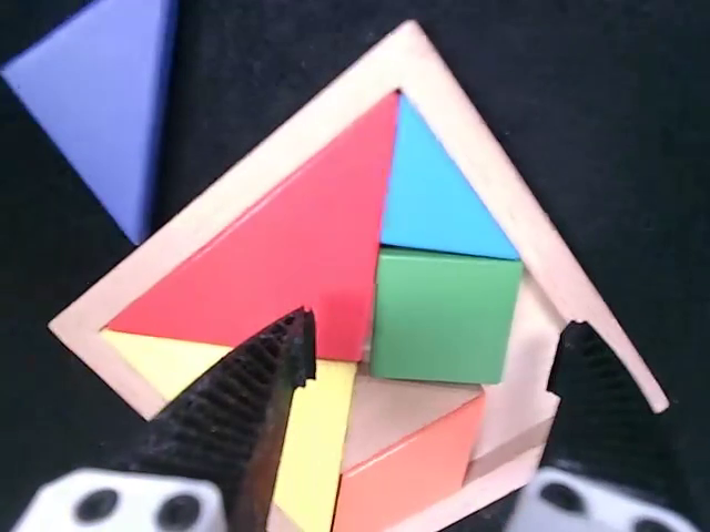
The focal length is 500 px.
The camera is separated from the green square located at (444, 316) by 13.4 cm.
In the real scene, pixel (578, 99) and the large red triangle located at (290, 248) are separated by 7.9 cm, point to point.
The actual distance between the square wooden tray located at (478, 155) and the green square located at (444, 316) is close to 4.3 cm.
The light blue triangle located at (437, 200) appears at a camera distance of 12.4 cm.
